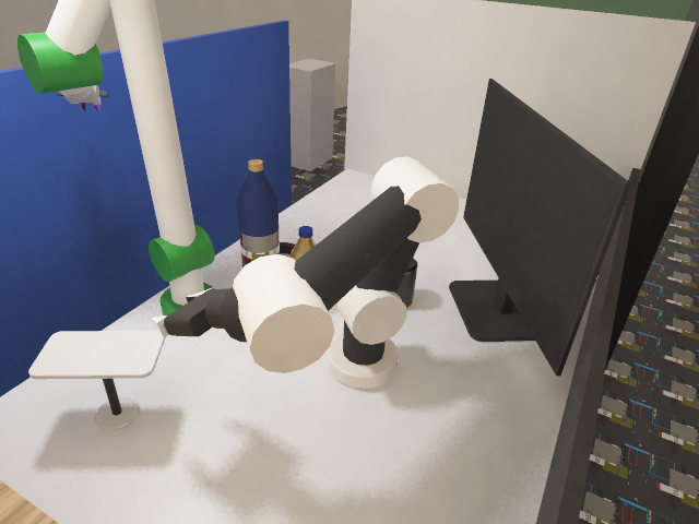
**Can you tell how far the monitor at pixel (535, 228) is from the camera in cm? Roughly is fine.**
Roughly 98 centimetres.

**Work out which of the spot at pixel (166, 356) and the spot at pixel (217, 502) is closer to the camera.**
The spot at pixel (217, 502).

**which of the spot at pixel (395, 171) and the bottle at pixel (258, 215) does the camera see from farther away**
I'd go with the bottle at pixel (258, 215).

